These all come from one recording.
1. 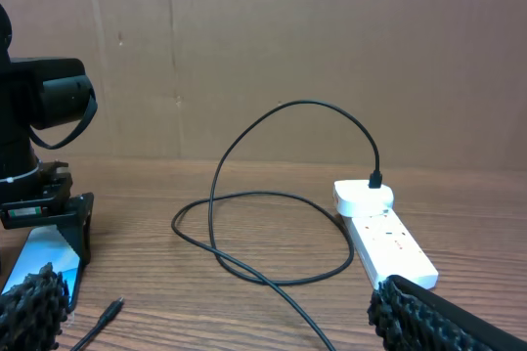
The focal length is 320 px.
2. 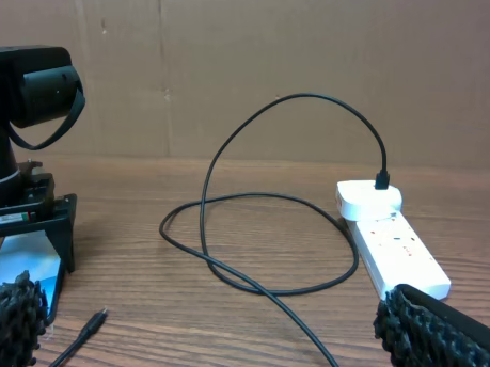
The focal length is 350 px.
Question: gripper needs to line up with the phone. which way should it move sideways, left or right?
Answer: Left.

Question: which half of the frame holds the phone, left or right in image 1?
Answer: Left.

